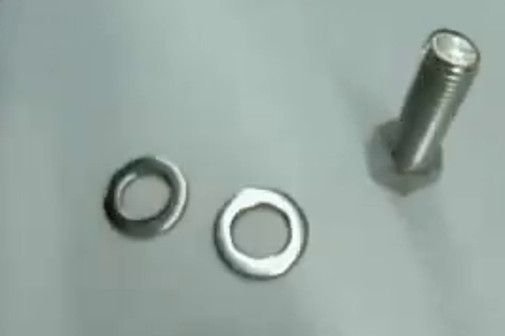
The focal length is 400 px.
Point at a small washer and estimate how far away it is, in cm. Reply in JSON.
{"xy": [253, 266], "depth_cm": 14.5}
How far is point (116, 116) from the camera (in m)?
0.191
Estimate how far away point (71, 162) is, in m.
0.181
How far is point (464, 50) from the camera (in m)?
0.101
